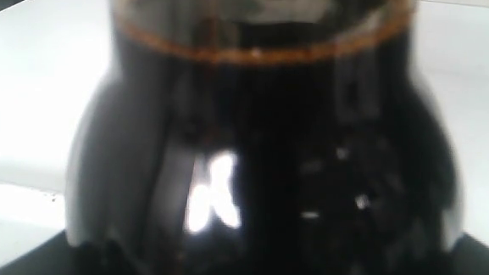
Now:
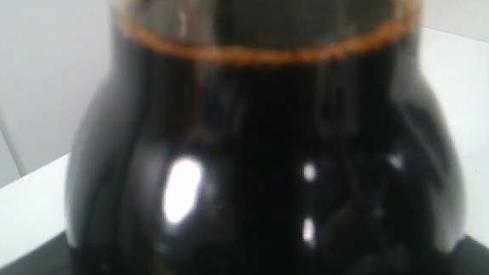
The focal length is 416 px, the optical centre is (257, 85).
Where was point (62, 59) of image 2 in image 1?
out of view
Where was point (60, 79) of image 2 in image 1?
out of view
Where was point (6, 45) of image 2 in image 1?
out of view
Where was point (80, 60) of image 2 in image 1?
out of view
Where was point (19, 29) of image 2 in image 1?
out of view
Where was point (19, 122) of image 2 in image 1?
out of view
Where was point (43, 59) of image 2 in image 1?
out of view
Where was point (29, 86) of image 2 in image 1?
out of view
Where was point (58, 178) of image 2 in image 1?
out of view
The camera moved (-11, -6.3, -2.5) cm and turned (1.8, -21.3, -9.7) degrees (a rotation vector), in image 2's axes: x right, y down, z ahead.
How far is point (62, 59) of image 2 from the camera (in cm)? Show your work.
Same point in image 1: out of view, so can't triangulate
Depth by eye ~ 82.8 cm
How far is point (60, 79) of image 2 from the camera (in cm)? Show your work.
Same point in image 1: out of view, so can't triangulate
Depth by eye ~ 83.9 cm
